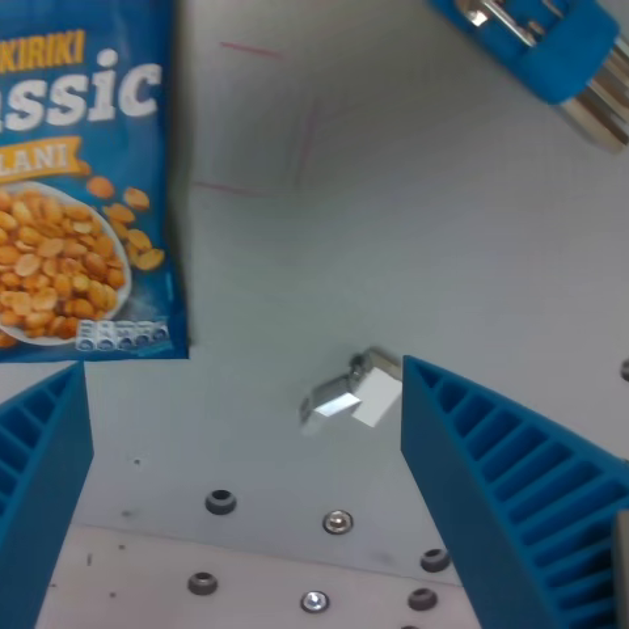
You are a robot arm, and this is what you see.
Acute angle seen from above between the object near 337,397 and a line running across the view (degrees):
39°
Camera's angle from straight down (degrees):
24°
